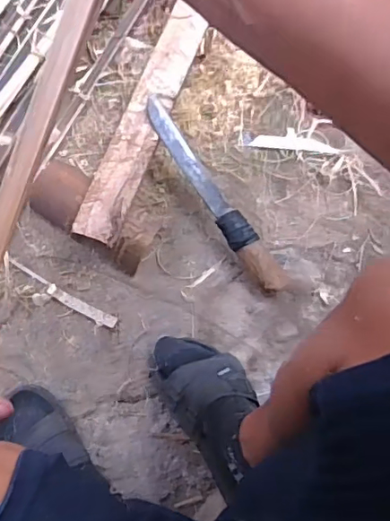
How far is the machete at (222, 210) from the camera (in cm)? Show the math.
Endpoints: (146, 102), (280, 291)
Actual span ~ 31.6 cm
Span in pixels = sqrt((280 - 146)**2 + (291 - 102)**2) = 232 px
Focal length ~ 530 px
Distance from the camera = focal length * actual span / span in pixels = 530 * 31.6 / 232 = 72.2 cm
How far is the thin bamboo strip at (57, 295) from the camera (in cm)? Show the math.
Endpoints: (8, 262), (117, 325)
Actual span ~ 17.9 cm
Span in pixels = sqrt((117 - 8)**2 + (325 - 262)**2) = 126 px
Distance from the camera = focal length * actual span / span in pixels = 530 * 17.9 / 126 = 75.3 cm
